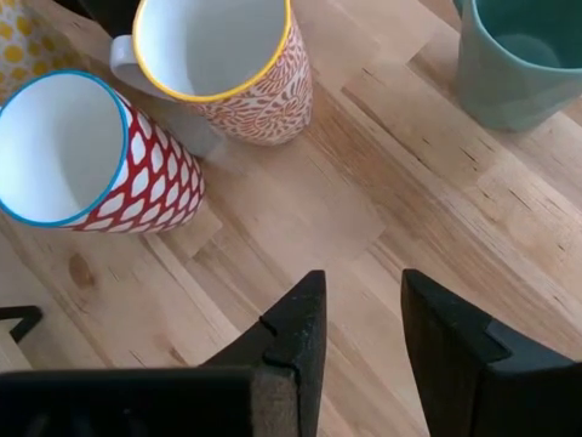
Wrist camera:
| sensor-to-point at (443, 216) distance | 261 mm |
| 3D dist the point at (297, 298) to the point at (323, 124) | 225 mm |
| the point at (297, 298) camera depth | 87 mm |
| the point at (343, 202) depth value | 281 mm |
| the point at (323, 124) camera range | 293 mm |
